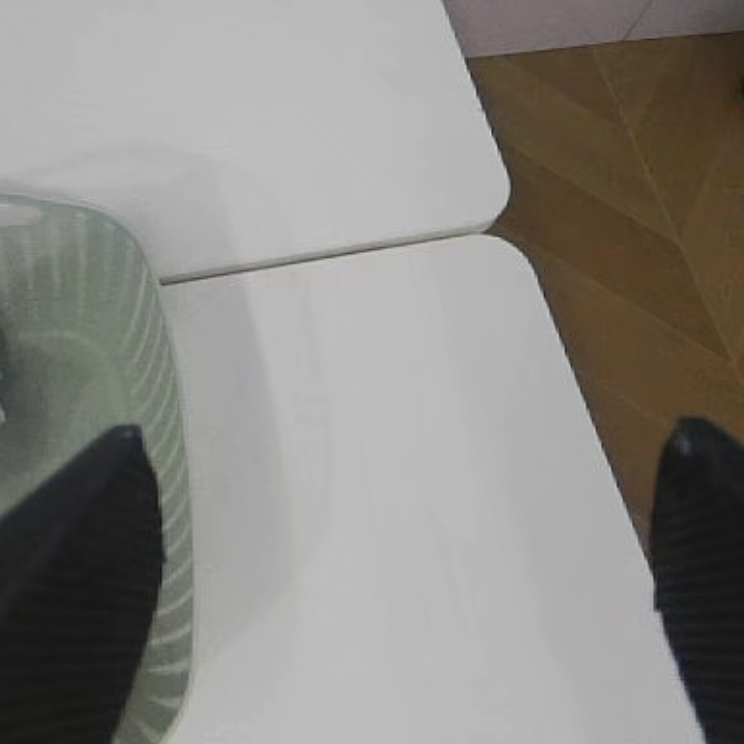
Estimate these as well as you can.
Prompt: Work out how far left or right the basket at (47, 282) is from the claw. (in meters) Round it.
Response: Left by 0.15 meters.

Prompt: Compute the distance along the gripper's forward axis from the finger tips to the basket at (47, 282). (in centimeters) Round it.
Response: 27 centimeters.

